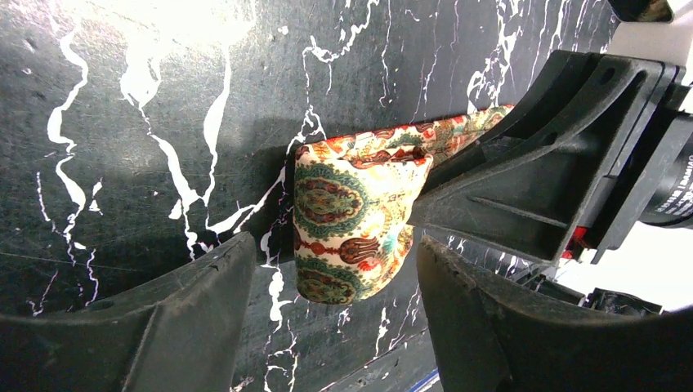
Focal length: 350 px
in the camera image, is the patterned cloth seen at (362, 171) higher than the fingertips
yes
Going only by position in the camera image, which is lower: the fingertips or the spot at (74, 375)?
the spot at (74, 375)
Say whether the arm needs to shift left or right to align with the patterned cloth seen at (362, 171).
right
